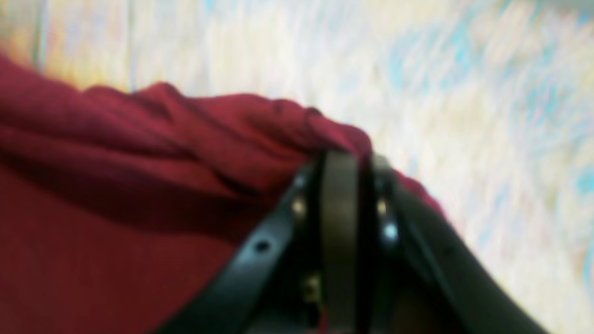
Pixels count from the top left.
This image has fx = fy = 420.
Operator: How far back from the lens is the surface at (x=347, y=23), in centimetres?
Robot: 48.3
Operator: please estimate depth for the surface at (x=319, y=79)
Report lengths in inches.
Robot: 17.7
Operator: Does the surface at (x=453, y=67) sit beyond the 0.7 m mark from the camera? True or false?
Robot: false
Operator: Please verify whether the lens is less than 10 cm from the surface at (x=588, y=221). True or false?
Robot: false
